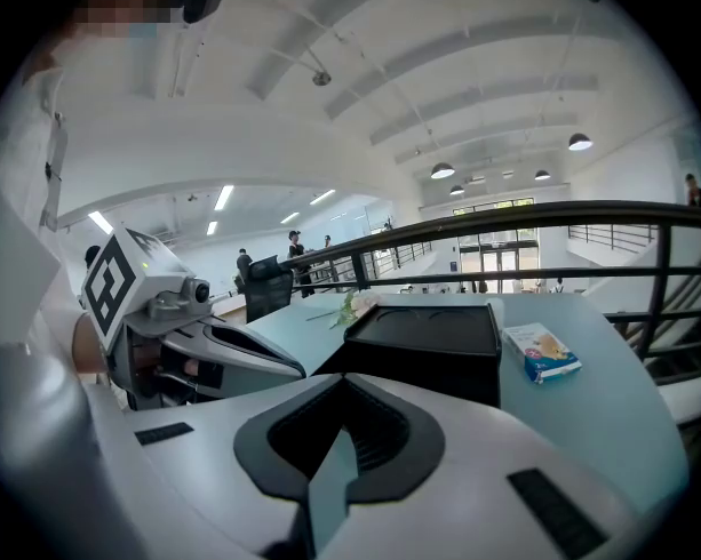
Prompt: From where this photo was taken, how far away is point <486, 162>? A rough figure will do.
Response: 3.8 m

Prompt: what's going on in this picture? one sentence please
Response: a wide fisheye view past a gripper shows a light blue table by a black railing, with a black bin, a small blue and white box and a flower on it, in a big white hall with a few people in the background.

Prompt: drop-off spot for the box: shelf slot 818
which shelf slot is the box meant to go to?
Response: the box should go to shelf slot 818.

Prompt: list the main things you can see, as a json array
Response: ["gripper", "second gripper with a black and white marker", "table", "black bin", "blue and white box", "flower", "railing", "office chair", "people", "ceiling lights"]

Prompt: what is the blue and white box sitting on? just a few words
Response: the light blue table

